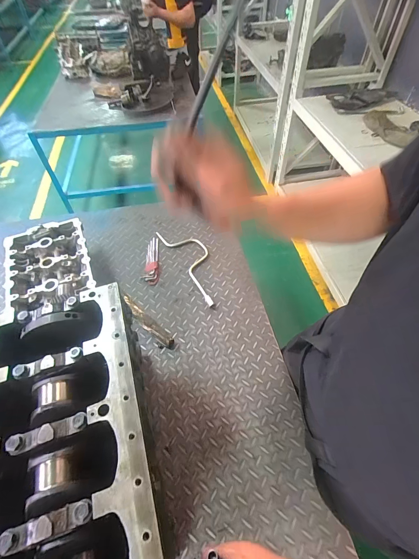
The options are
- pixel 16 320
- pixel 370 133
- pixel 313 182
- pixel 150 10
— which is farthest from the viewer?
pixel 313 182

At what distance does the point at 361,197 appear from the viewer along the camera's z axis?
0.379m

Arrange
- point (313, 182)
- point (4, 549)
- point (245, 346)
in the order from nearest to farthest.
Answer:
point (4, 549), point (245, 346), point (313, 182)

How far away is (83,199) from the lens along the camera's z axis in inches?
81.69

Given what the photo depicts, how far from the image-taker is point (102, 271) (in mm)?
964

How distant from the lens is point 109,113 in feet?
5.622

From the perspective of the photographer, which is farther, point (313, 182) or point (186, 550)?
point (313, 182)

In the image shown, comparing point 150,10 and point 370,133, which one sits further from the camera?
point 150,10

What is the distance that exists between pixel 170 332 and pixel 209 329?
121 millimetres

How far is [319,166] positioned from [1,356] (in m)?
2.410

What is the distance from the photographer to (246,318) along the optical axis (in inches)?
34.53

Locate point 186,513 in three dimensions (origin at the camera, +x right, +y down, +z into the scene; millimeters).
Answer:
(-50, 509, 595)

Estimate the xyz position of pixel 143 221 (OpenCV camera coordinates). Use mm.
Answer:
(-276, -245, 1151)

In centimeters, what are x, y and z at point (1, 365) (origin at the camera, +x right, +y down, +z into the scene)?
(-35.5, 14.7, 46.8)

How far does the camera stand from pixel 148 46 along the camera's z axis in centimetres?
173.9

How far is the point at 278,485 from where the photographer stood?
0.615 meters

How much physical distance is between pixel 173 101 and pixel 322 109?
875 millimetres

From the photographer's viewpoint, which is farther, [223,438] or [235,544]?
[223,438]

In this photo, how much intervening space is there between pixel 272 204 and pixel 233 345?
1.889 feet

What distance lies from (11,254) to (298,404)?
966 mm

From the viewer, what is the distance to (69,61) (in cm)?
201.0

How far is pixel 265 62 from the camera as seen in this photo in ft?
6.133

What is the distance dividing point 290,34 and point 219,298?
1.615 metres
